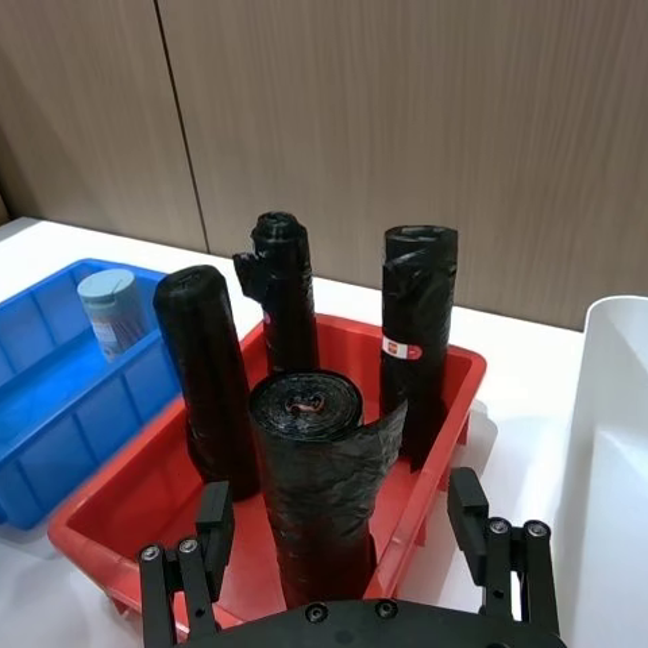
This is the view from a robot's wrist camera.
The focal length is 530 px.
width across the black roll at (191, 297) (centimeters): 3.8
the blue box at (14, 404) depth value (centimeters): 46.8
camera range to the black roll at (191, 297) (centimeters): 28.3
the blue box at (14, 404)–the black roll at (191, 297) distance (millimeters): 289
